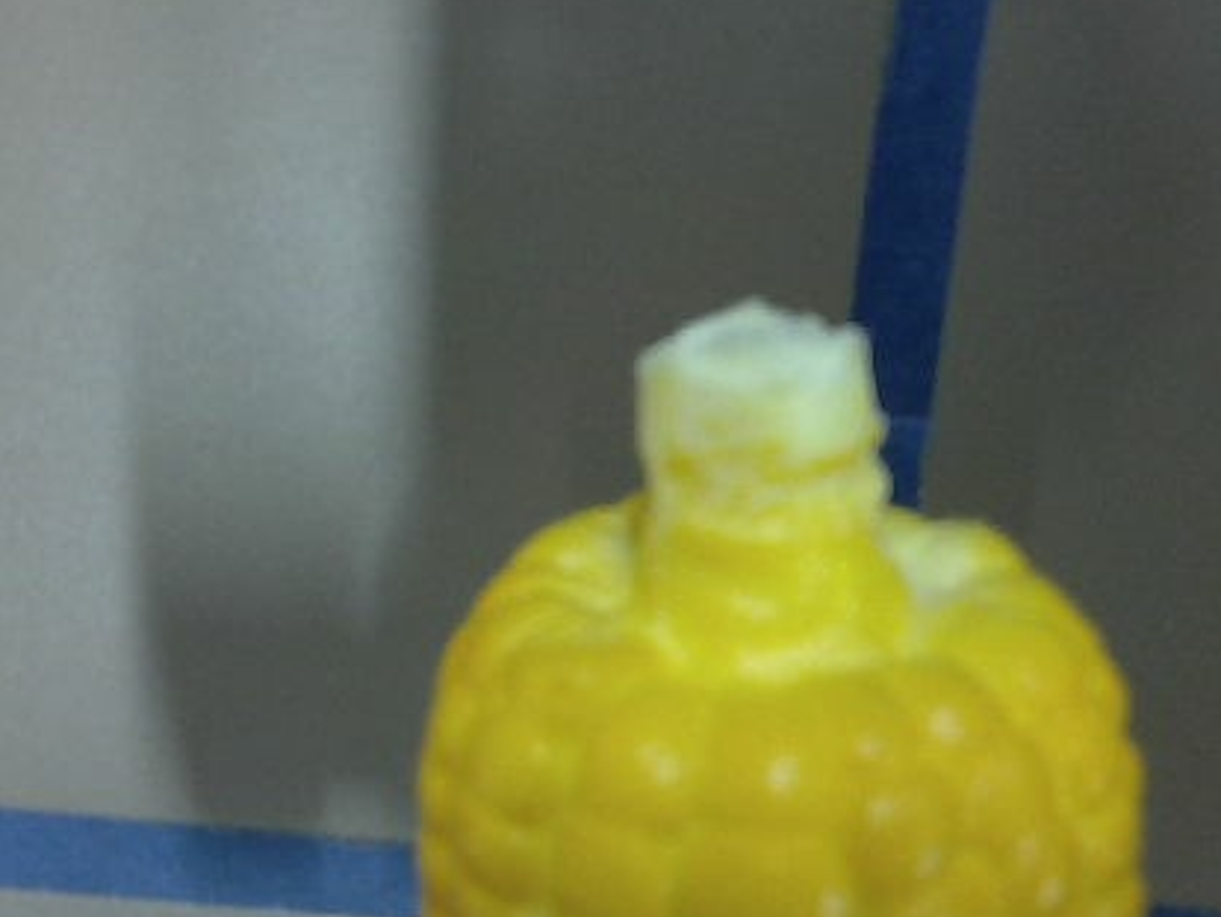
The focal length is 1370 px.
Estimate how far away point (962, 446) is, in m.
0.153
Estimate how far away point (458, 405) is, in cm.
15.1
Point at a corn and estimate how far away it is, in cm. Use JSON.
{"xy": [783, 771], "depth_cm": 9.8}
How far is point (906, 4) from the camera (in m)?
0.144
